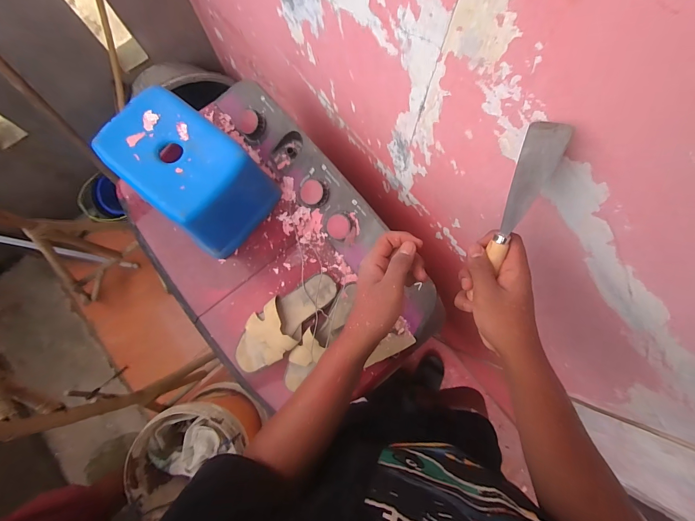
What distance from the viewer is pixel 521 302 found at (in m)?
0.338

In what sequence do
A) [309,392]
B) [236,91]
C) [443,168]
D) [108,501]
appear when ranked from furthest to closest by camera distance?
[108,501], [236,91], [443,168], [309,392]

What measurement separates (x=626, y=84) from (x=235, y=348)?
684 millimetres

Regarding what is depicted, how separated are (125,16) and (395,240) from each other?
1426mm

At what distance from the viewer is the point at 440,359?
1542mm

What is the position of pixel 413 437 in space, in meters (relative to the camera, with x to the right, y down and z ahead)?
(0.092, 0.246, 0.463)

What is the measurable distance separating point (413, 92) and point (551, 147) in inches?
9.44

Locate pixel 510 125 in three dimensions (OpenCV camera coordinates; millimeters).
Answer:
(185, -154, 378)

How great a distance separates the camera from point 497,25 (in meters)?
0.312

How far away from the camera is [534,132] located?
34.4 centimetres

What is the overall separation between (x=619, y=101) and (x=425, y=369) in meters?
1.423

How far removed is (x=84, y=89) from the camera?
1139mm

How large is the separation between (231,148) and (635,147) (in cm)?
54.0

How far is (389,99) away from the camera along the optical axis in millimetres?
551

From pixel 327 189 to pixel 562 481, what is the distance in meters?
0.572

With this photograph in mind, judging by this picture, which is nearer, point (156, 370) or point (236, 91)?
point (236, 91)

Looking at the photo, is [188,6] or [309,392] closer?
[309,392]

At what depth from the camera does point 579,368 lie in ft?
2.049

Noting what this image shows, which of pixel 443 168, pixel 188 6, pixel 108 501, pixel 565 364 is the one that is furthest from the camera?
pixel 188 6

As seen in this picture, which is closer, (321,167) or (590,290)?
(590,290)

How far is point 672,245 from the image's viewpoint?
0.319 meters

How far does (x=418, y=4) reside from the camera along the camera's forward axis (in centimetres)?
37.3

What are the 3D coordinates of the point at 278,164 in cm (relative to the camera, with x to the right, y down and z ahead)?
(-15.3, -21.2, 73.7)
